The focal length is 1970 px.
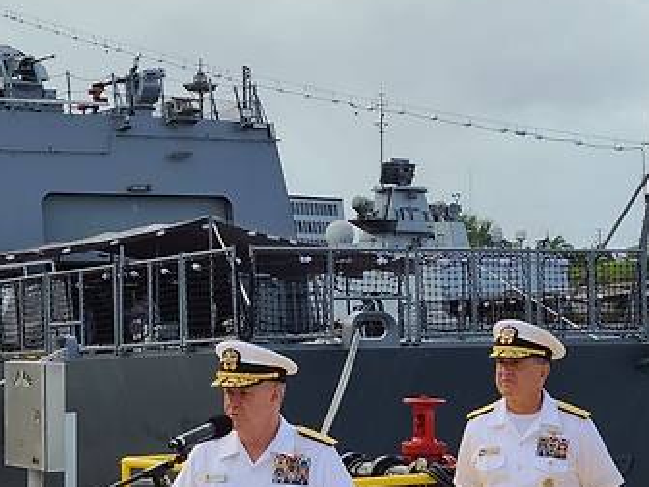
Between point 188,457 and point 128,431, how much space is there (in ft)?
35.1

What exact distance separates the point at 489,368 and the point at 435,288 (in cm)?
94

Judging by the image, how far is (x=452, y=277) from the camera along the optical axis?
53.3 ft

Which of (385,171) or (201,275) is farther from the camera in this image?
(385,171)

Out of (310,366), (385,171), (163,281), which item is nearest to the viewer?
(310,366)

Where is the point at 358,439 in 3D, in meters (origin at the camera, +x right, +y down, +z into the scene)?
(0.26, 1.53, 15.29)

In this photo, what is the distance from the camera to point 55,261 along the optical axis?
20024 mm

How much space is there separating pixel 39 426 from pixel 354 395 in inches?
99.5

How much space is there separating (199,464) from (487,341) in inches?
410

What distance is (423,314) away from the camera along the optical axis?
1575 cm

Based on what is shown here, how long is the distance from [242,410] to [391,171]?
93.5 feet

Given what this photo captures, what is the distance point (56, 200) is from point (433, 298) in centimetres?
995

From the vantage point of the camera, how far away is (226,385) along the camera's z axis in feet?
17.4

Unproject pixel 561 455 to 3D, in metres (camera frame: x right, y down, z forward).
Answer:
(0.70, 0.63, 5.85)

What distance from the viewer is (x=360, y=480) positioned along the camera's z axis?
8617mm

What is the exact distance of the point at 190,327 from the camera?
16.2 metres

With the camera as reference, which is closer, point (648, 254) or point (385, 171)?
point (648, 254)

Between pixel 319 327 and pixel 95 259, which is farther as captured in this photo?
pixel 95 259

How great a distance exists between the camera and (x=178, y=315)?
54.1ft

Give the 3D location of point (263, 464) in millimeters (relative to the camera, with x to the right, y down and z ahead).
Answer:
(-166, 604, 5352)

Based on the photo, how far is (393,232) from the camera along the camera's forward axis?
104ft

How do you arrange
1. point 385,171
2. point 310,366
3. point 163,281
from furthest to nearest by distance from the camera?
point 385,171
point 163,281
point 310,366

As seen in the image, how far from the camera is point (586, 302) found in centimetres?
1662
